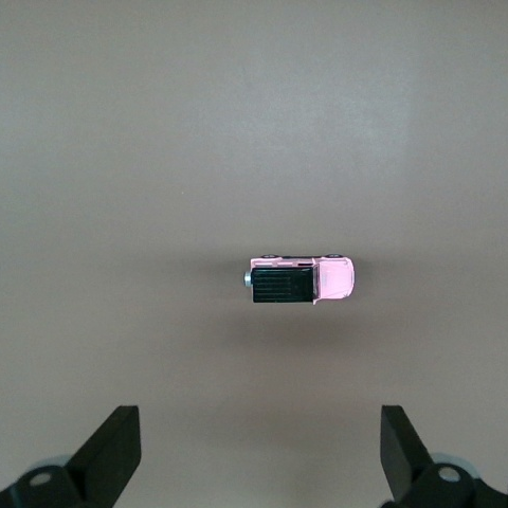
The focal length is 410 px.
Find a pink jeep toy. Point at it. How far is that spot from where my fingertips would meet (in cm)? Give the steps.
Where the fingertips would meet: pixel (261, 413), depth: about 16.4 cm
Pink jeep toy: pixel (279, 279), depth: about 46.9 cm
Ahead = object depth - fingertip depth = 46.9 - 16.4 = 30.5 cm
Right of the fingertips: about 0.2 cm
Down from the fingertips: about -3.8 cm
Distance = sqrt(ahead^2 + right^2 + down^2) = sqrt(30.5^2 + 0.2^2 + (-3.8)^2) = 30.7 cm
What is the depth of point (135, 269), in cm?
52.9
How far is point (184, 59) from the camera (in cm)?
47.9
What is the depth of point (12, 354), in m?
0.560
